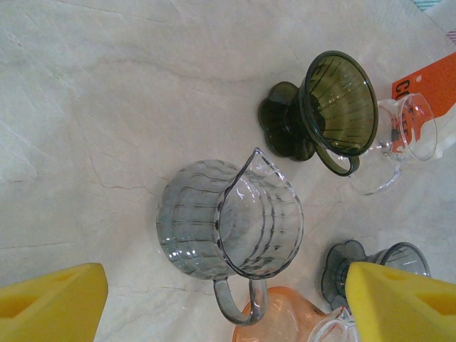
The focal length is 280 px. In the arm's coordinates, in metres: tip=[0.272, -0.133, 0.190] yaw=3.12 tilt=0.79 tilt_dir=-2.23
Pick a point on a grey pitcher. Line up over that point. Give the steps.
Grey pitcher: pixel (229, 220)
Going straight down, the gripper lands at: (120, 239)
Gap right in the picture ≈ 0.104 m
Gap up in the picture ≈ 0.015 m
Picture right, in the arm's axes = (cos(yaw), sin(yaw)) = (cos(3.12), sin(3.12)) = (-1.000, 0.022)
Picture up, in the arm's axes = (-sin(yaw), cos(yaw)) = (-0.022, -1.000)
Move = gap right × picture right + gap up × picture up = 0.104 × (-1.000, 0.022) + 0.015 × (-0.022, -1.000) = (-0.104, -0.013) m
Goal = tip + move = (0.272, -0.133) + (-0.104, -0.013) = (0.168, -0.146) m
Length of the move = √((-0.104)² + (-0.013)²) = 0.105 m
Lined up to begin with (within 0.02 m)? 0.105 ≥ 0.02, so no
